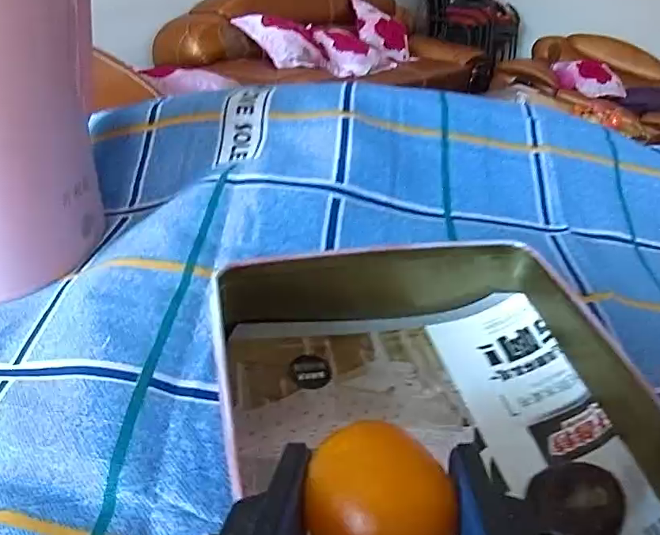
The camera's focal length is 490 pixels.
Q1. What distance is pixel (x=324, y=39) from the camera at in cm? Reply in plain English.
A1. The distance from the camera to pixel (x=324, y=39) comes out to 231.5 centimetres.

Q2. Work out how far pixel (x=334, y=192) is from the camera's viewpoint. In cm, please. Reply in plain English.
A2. Pixel (x=334, y=192) sits 31.1 centimetres from the camera.

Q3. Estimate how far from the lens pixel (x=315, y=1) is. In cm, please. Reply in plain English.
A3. Pixel (x=315, y=1) lies at roughly 257.6 centimetres from the camera.

